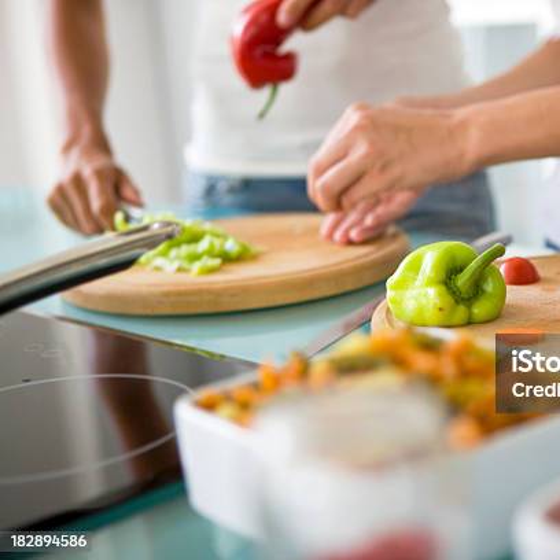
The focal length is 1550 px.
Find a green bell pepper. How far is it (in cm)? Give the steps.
Location: (448, 286)
Edges: (387, 293), (504, 280)
Size in the image = sqrt((504 - 387)^2 + (293 - 280)^2) = 118 px
Physical size ≈ 9.1 cm
Distance = focal length * physical size / size in the image = 1550 * 9.1 / 118 = 119.5 cm
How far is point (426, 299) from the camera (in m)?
1.188
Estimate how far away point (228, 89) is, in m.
1.777
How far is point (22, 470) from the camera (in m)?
0.971
